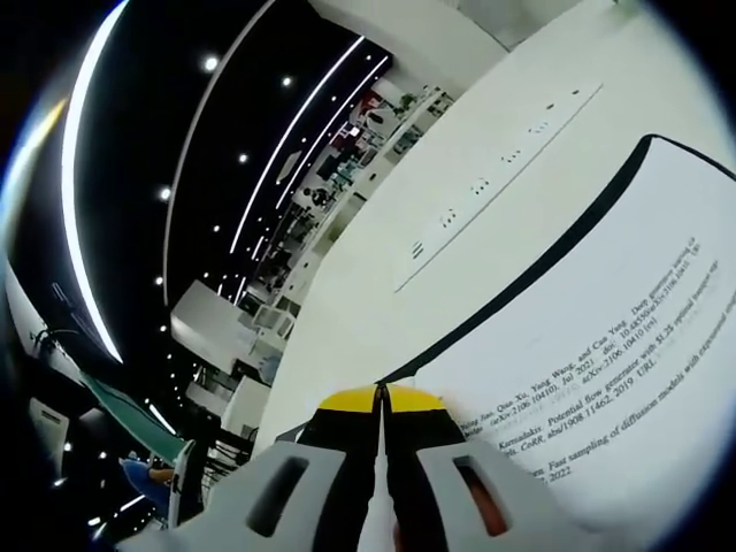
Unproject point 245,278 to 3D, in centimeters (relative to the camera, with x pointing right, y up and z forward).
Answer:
(-307.8, 6.0, 512.0)

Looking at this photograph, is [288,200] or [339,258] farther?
[288,200]

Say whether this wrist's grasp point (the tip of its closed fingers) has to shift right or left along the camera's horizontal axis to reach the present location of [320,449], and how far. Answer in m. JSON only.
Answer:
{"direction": "left", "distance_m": 0.021}

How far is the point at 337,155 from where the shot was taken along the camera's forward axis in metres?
5.319

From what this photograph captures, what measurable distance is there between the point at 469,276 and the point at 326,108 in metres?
6.607

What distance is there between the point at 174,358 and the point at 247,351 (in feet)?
7.686

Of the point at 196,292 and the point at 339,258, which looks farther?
the point at 196,292

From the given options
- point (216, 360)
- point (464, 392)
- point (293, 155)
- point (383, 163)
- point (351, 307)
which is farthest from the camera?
point (293, 155)

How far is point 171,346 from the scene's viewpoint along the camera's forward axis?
3.698 metres

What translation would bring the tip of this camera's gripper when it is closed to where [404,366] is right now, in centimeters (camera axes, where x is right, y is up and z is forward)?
(1.5, 0.3, 3.4)

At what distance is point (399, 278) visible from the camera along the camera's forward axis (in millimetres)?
247

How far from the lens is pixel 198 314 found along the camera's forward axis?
3.573 metres

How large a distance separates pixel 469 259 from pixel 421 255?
74 mm

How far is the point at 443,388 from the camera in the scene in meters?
0.110

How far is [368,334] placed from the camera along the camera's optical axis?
23.9 centimetres

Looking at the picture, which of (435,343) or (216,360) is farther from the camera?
(216,360)

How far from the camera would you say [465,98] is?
1.727 ft

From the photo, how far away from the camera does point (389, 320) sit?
0.218m

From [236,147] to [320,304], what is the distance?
13.842ft

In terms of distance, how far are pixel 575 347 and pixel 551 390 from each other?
0.017 meters

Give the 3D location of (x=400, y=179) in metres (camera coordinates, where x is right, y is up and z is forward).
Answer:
(0.057, 0.242, 0.544)

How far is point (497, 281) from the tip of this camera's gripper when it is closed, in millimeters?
90

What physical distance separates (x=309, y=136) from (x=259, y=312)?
15.199 ft

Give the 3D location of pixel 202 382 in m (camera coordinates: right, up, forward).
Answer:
(-3.872, -2.250, 4.052)

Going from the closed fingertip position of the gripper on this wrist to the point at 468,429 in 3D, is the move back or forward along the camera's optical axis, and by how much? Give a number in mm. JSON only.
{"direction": "back", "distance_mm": 43}

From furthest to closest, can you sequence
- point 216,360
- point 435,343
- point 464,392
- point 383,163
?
point 216,360 → point 383,163 → point 435,343 → point 464,392

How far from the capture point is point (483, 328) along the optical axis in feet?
0.367
